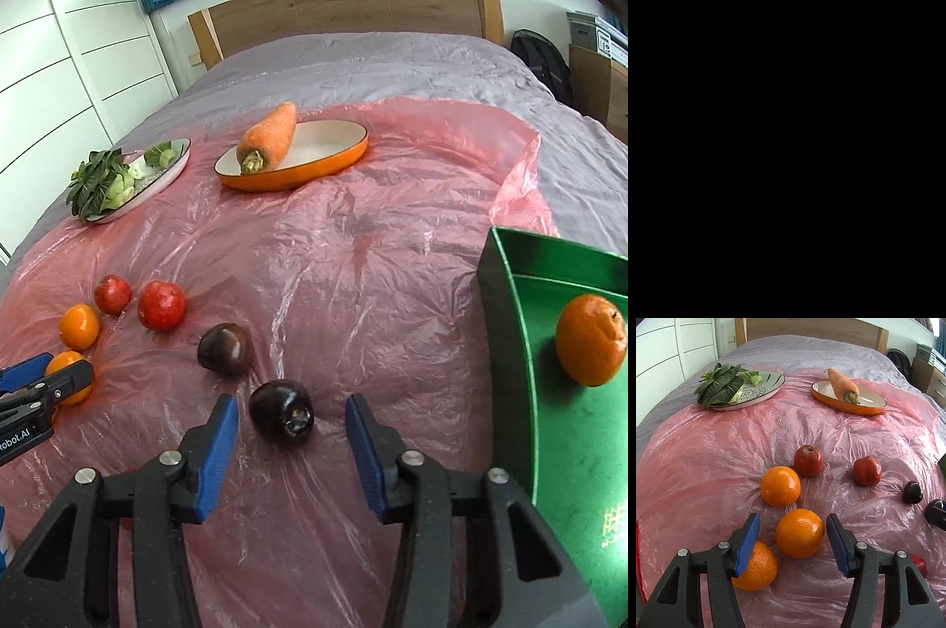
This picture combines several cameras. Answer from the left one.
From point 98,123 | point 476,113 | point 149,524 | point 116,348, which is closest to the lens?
point 149,524

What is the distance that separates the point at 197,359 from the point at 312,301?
0.066m

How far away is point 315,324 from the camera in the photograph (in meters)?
0.148

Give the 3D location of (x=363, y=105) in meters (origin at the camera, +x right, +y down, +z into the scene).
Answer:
(0.067, -0.264, 0.307)

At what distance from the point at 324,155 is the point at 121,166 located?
28.9 centimetres

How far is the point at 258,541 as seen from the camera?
93mm

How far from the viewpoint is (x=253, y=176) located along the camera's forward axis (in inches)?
9.53

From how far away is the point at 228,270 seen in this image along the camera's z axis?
0.601ft

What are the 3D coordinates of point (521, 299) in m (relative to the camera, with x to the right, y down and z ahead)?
(0.120, -0.010, 0.142)

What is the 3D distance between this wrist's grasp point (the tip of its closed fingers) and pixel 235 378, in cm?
3.3

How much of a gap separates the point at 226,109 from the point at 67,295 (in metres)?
0.494

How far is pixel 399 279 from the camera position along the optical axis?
0.157 metres

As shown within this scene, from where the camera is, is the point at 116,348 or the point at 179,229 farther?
the point at 179,229

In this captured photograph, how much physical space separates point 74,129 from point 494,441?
1437mm

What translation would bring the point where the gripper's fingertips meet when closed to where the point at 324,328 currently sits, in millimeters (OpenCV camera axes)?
(14, -34, 18)

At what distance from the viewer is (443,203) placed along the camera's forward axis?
0.619ft

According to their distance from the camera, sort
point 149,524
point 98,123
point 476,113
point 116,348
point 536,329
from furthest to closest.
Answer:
point 98,123 > point 476,113 > point 116,348 > point 536,329 > point 149,524

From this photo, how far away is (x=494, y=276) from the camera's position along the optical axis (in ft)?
0.422

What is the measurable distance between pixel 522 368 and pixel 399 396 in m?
0.054

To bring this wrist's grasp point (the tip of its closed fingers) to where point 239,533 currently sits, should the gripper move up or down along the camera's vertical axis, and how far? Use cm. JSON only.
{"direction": "down", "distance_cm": 5.0}

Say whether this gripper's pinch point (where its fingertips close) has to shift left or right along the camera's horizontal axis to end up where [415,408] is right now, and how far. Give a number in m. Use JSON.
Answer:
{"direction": "right", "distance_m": 0.052}

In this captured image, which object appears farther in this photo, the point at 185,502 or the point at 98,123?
the point at 98,123

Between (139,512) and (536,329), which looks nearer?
(139,512)

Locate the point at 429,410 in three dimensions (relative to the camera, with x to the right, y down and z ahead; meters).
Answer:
(0.049, 0.040, 0.116)

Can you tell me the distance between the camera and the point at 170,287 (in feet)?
0.559

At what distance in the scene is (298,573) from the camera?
0.272 ft

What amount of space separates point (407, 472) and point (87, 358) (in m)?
0.225
